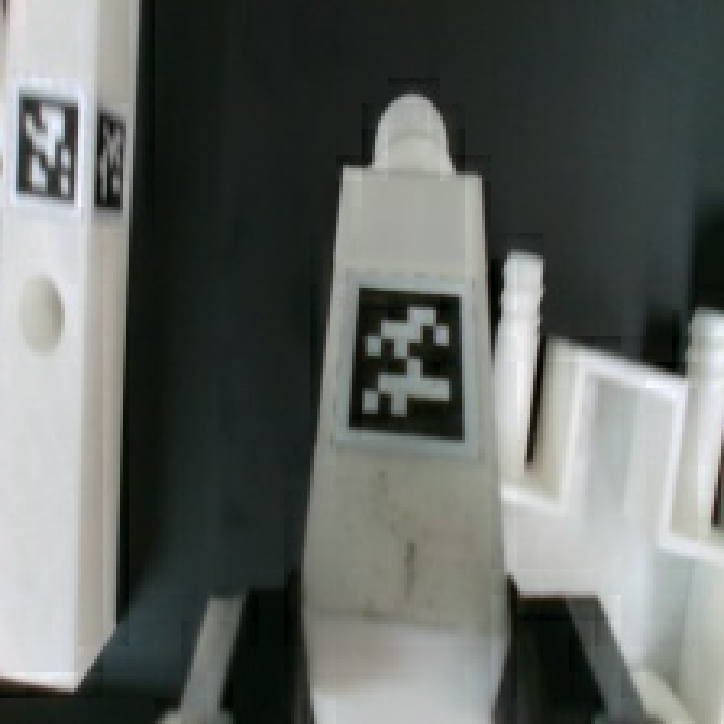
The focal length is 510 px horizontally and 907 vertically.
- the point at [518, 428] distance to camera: 7.4in
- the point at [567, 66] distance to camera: 7.8in
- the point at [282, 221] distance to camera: 7.9in
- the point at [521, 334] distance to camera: 7.3in
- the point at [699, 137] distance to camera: 7.8in
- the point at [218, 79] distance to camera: 7.8in
